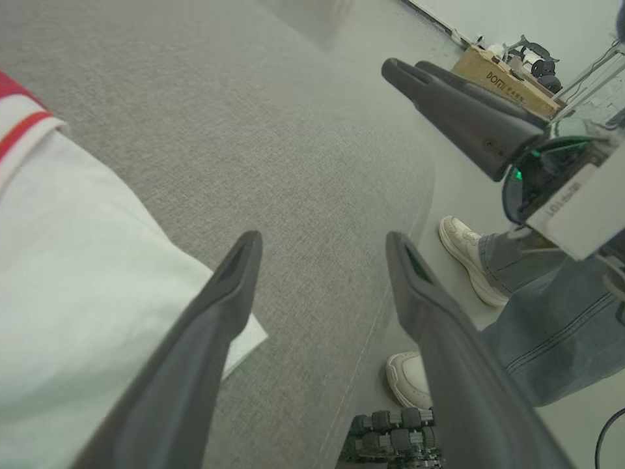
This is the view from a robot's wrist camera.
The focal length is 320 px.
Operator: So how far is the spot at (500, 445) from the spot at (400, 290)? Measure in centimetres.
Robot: 4.3 centimetres.
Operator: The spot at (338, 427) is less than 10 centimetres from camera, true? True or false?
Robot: False.
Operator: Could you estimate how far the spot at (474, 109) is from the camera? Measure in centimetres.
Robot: 13.3 centimetres.
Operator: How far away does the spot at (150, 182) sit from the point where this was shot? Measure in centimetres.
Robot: 15.7 centimetres.
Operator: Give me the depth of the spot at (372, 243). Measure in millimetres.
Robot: 234 millimetres.
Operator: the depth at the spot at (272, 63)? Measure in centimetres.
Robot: 30.3 centimetres.
